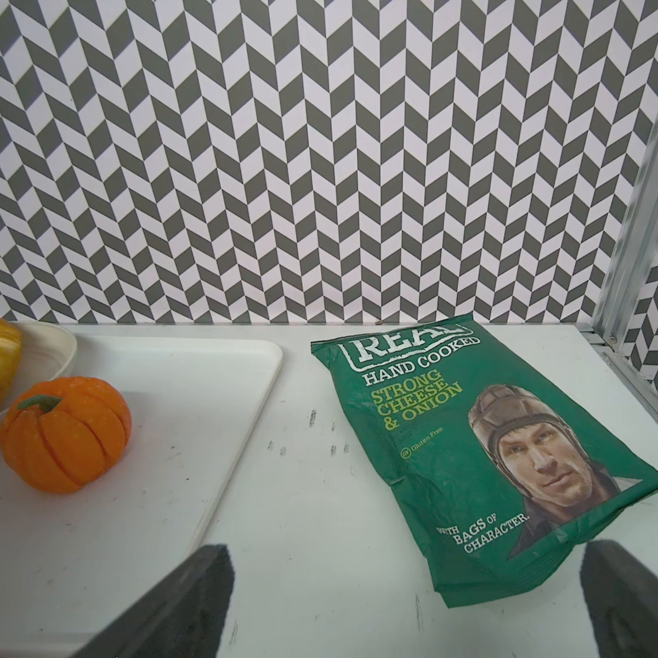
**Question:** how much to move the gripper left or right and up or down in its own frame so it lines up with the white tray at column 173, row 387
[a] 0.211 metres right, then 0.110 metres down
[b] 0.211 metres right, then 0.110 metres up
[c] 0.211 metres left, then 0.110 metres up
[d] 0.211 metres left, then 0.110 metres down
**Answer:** d

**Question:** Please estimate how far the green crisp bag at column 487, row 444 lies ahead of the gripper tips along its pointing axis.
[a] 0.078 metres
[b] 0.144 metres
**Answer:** b

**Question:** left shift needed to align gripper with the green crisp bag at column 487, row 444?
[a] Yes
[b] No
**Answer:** b

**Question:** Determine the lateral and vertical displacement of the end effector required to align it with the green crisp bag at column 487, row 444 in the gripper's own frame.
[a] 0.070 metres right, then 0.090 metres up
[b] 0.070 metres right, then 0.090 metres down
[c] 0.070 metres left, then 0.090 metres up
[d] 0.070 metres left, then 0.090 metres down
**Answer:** b

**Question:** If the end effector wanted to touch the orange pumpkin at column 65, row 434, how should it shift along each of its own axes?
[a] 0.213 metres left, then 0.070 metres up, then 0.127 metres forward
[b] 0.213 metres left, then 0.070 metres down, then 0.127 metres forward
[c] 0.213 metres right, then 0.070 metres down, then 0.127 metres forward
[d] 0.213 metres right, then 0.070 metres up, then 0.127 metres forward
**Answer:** b

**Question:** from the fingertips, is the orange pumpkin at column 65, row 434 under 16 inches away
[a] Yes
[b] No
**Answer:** a

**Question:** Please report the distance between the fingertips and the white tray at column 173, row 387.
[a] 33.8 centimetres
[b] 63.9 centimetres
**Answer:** a

